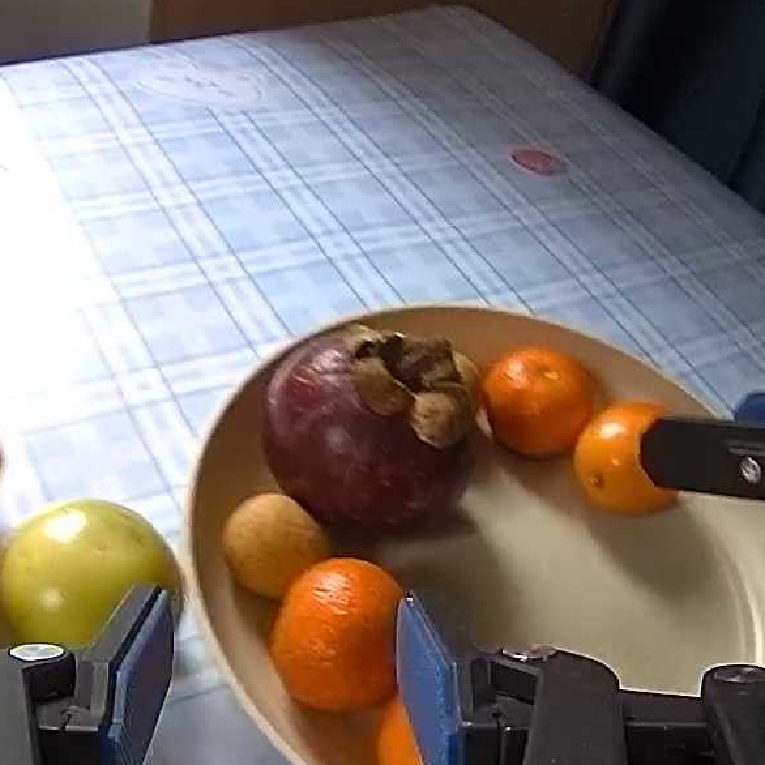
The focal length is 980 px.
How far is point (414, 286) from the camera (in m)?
0.389
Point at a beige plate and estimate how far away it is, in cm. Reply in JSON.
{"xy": [637, 615], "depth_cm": 28.1}
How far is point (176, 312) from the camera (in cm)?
35.5
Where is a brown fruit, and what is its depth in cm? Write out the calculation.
Location: (277, 545)
Endpoints: (232, 575), (305, 513)
Apparent size = sqrt((305 - 232)^2 + (575 - 513)^2) = 96 px
Real size: about 2.5 cm
Depth = focal length * real size / apparent size = 980 * 2.5 / 96 = 25.5 cm
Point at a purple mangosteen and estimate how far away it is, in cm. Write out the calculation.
Location: (366, 435)
Endpoints: (263, 415), (475, 453)
Apparent size = sqrt((475 - 263)^2 + (453 - 415)^2) = 215 px
Real size: about 5.9 cm
Depth = focal length * real size / apparent size = 980 * 5.9 / 215 = 26.9 cm
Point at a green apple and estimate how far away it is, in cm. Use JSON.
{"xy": [82, 569], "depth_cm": 22.2}
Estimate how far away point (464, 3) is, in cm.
64.3
